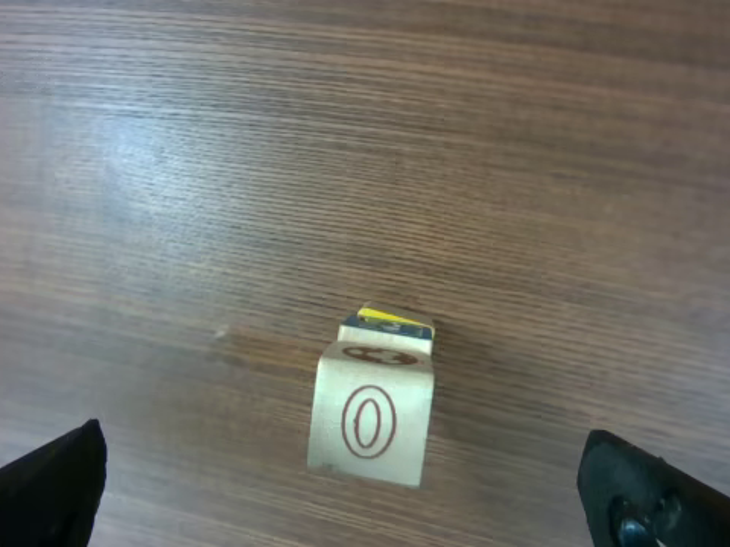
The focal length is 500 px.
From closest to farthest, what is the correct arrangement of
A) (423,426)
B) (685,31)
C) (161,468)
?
(423,426) → (685,31) → (161,468)

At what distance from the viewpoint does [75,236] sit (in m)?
0.231

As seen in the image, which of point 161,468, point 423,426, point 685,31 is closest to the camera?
point 423,426

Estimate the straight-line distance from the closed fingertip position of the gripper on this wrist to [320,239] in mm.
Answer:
136

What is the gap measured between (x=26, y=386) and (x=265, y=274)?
0.136 m

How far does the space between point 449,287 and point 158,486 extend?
0.546 ft

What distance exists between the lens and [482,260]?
213 mm

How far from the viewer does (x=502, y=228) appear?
212 millimetres

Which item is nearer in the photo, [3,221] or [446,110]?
[446,110]

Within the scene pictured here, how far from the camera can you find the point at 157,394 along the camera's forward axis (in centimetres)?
22.9

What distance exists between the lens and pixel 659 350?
0.683ft

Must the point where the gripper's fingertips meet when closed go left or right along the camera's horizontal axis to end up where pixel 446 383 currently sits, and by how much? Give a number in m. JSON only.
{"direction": "right", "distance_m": 0.040}

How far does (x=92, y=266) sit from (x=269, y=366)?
0.327 feet

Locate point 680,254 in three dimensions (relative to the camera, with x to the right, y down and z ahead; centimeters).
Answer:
(12.9, -0.8, 20.6)

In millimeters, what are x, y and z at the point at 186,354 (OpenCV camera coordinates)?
(-84, 38, 227)

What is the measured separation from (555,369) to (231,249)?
0.151 meters

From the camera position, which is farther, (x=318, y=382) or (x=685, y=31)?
(x=685, y=31)

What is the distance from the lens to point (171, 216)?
0.226m

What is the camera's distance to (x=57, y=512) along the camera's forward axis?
0.078 m

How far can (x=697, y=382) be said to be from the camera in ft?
0.680

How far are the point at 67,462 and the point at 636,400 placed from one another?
20.9cm

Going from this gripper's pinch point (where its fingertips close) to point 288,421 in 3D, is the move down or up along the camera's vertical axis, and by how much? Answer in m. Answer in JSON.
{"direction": "down", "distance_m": 0.033}

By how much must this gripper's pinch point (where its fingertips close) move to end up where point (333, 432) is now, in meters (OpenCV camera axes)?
(-0.004, 0.007, 0.034)

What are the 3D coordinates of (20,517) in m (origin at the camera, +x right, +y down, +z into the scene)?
(-0.050, 0.035, 0.069)

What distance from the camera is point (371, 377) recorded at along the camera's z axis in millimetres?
128

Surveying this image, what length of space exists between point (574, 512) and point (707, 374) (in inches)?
3.14

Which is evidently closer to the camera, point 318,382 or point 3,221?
point 318,382
